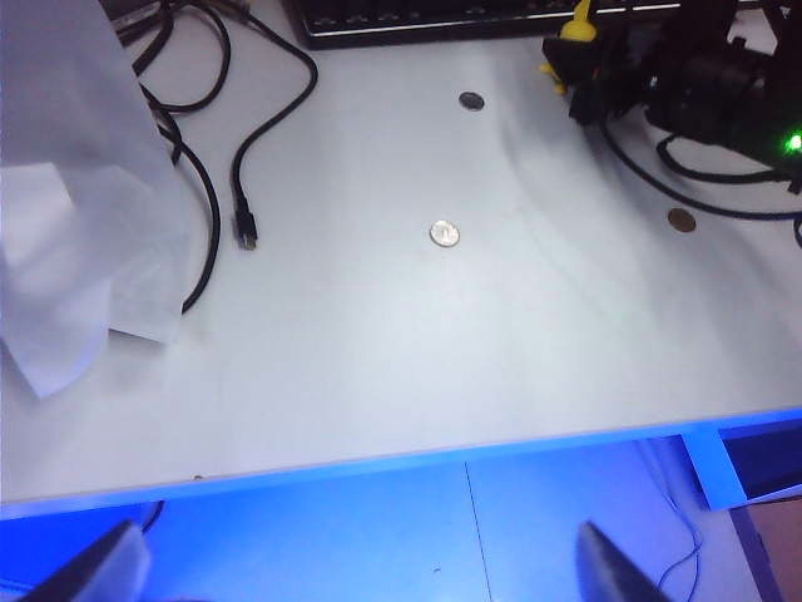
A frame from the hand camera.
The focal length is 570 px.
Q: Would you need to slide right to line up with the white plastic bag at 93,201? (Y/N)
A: N
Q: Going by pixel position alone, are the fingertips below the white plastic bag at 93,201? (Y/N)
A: Y.
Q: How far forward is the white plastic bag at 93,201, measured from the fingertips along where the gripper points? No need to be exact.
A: That'd be 21 centimeters.
